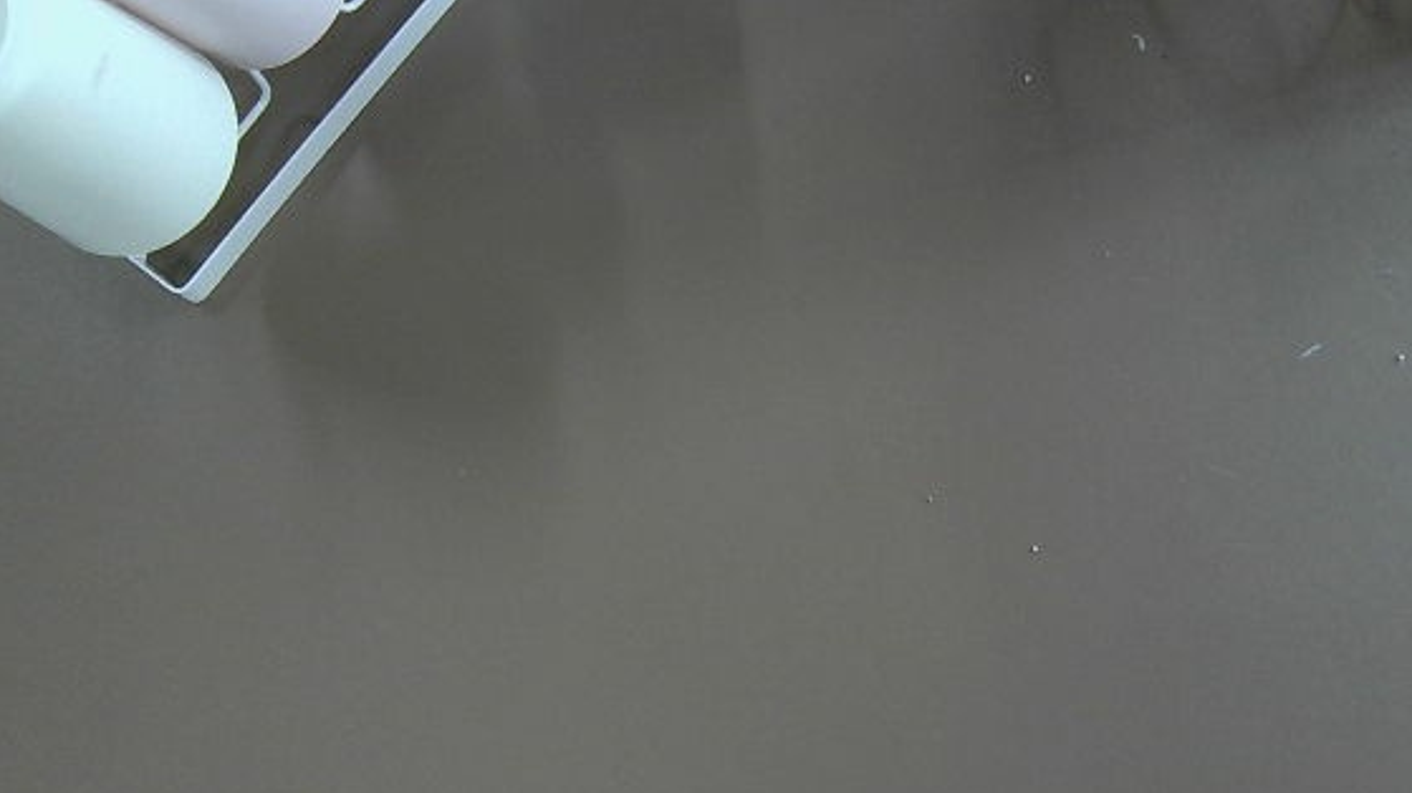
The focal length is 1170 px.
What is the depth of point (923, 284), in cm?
45.0
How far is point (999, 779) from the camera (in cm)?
42.2
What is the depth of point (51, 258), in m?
0.471
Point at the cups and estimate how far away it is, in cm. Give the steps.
Position in the image: (89, 89)
Edges: (1, 200), (115, 6)
Apparent span = sqrt((115 - 1)**2 + (200 - 6)**2) = 225 px
True span ~ 6.6 cm
Depth = focal length * true span / apparent span = 1170 * 6.6 / 225 = 34.3 cm
